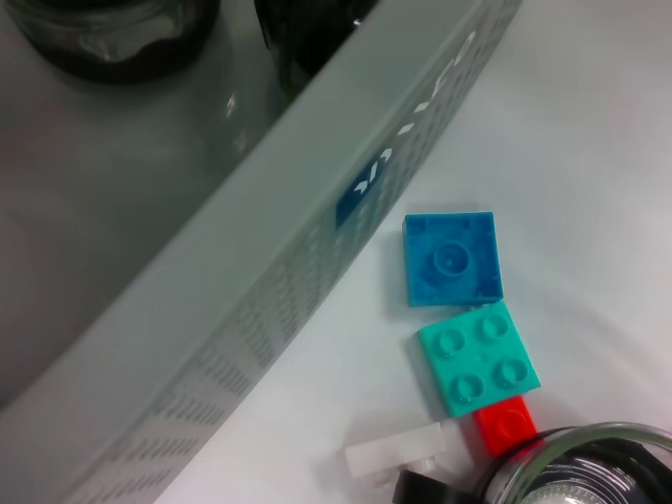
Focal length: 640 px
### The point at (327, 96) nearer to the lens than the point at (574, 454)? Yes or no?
Yes

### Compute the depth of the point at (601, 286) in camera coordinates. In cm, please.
23.4 cm

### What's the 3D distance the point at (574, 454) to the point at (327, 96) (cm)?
17.4 cm

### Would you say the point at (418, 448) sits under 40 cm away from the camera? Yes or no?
Yes

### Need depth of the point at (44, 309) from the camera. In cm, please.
22.0 cm

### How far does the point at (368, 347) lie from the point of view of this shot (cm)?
22.5 cm

